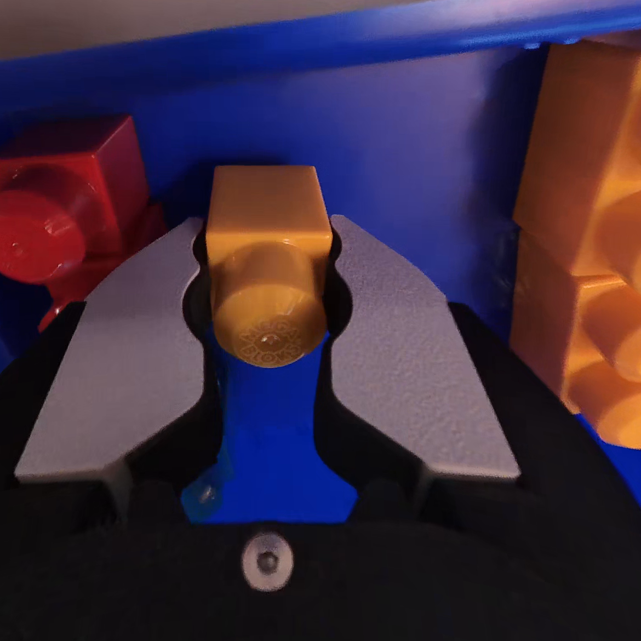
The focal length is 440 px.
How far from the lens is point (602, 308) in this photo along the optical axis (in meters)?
0.149

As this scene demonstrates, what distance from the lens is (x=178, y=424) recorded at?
0.069 metres

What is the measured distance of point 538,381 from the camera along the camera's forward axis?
8.4 centimetres

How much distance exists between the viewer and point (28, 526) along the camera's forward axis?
57mm

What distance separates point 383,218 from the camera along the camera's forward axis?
167mm

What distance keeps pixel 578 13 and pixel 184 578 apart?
0.228ft

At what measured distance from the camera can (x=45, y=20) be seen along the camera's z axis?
11.0 centimetres

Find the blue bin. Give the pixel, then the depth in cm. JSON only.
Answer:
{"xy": [310, 44], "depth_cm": 4.1}

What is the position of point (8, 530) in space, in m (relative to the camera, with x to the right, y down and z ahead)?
(-0.040, 0.026, 0.056)

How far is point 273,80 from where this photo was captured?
12.8 cm

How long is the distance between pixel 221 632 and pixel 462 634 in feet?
0.079

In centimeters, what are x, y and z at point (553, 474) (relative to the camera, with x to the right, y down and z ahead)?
(3.1, 2.0, 7.1)

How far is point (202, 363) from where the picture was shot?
0.079m
